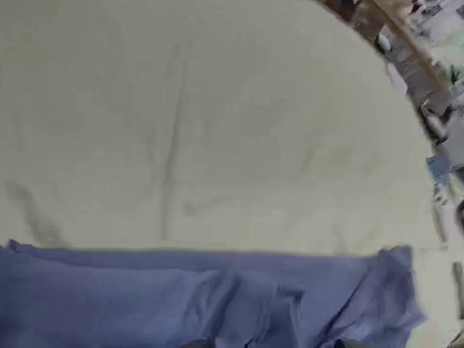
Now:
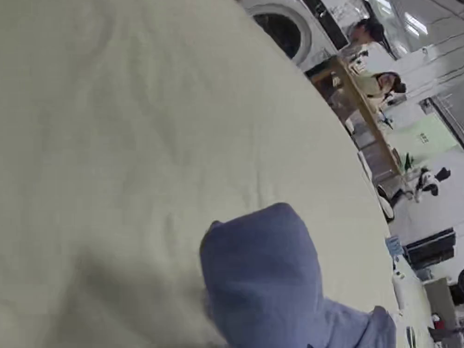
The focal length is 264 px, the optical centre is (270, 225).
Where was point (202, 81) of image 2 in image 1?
[110, 32]
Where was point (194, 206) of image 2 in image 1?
[74, 172]
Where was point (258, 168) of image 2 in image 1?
[186, 102]
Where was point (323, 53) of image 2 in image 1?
out of view
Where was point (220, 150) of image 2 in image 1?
[123, 98]
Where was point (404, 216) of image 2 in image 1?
[459, 133]
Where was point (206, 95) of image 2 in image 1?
[113, 45]
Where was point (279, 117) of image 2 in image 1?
[241, 37]
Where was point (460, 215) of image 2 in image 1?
out of view
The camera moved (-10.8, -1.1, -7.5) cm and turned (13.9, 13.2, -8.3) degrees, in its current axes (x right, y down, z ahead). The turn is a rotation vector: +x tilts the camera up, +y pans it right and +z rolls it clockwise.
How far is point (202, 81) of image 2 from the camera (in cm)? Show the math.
Same point in image 1: (110, 32)
Lens distortion: too large to triangulate
Estimated depth ~ 27.9 cm
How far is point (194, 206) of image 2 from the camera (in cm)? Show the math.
Same point in image 1: (74, 172)
Lens distortion: too large to triangulate
Estimated depth ~ 20.0 cm
